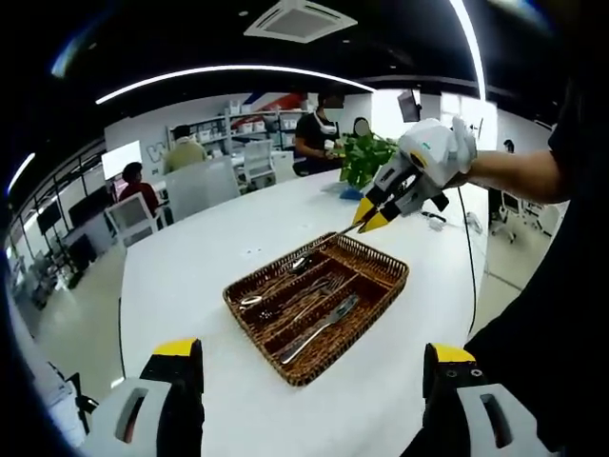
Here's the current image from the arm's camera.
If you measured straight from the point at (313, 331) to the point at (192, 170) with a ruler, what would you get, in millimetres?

Approximately 1134 mm.

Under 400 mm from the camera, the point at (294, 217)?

No.

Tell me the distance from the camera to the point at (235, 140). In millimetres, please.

Approximately 4286 mm.

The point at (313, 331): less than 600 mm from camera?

Yes.

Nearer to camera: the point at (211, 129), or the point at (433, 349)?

The point at (433, 349).

